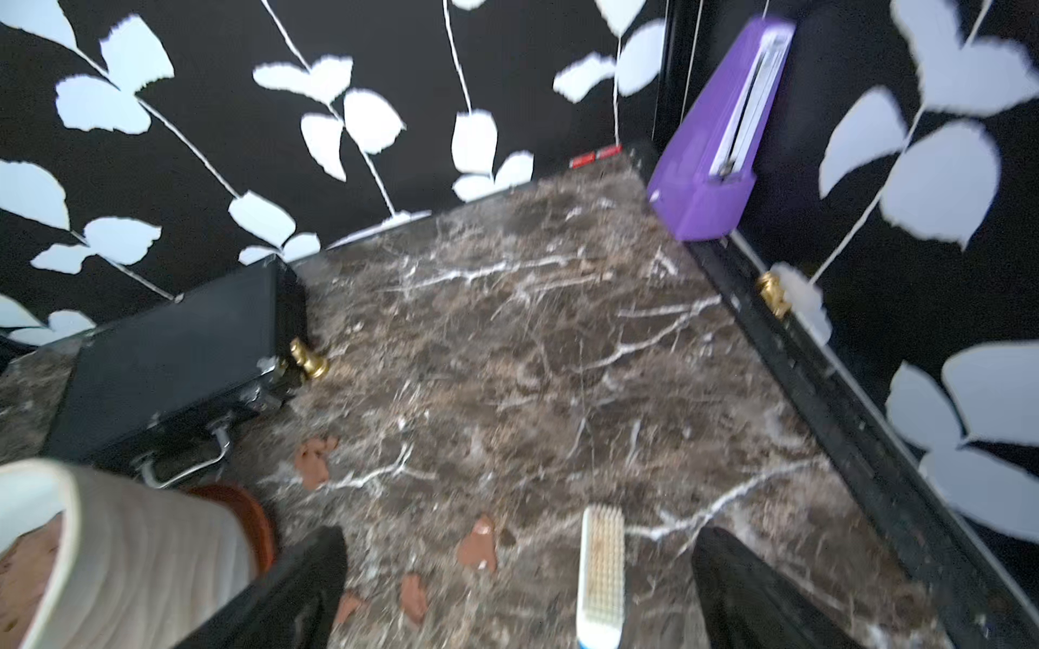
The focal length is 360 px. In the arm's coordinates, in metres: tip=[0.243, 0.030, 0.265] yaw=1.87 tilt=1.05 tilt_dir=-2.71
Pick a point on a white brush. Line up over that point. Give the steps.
White brush: at (600, 607)
Where the gripper would land: (582, 574)
Gap right in the image ≈ 0.013 m
Gap up in the image ≈ -0.020 m
Image right, in the arm's axes = (cos(yaw), sin(yaw)) = (cos(1.87), sin(1.87)) = (-0.295, 0.956)
Image up, in the arm's axes = (-sin(yaw), cos(yaw)) = (-0.956, -0.295)
Move = gap right × image right + gap up × image up = 0.013 × (-0.295, 0.956) + (-0.020) × (-0.956, -0.295) = (0.015, 0.018) m
Target = tip + move = (0.243, 0.030) + (0.015, 0.018) = (0.258, 0.048) m
Distance to move = √(0.015² + 0.018²) = 0.023 m
Lined up already (within 0.02 m)? 0.023 ≥ 0.02, so no
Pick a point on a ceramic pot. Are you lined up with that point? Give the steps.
Ceramic pot: at (157, 560)
Where the gripper would land: (582, 574)
Gap right in the image ≈ -0.307 m
Gap up in the image ≈ 0.005 m
Image right, in the arm's axes = (cos(yaw), sin(yaw)) = (cos(1.87), sin(1.87)) = (-0.295, 0.956)
Image up, in the arm's axes = (-sin(yaw), cos(yaw)) = (-0.956, -0.295)
Move = gap right × image right + gap up × image up = -0.307 × (-0.295, 0.956) + 0.005 × (-0.956, -0.295) = (0.086, -0.295) m
Target = tip + move = (0.243, 0.030) + (0.086, -0.295) = (0.329, -0.265) m
Distance to move = √(0.086² + (-0.295)²) = 0.307 m
Lined up (within 0.02 m)? 0.307 ≥ 0.02, so no
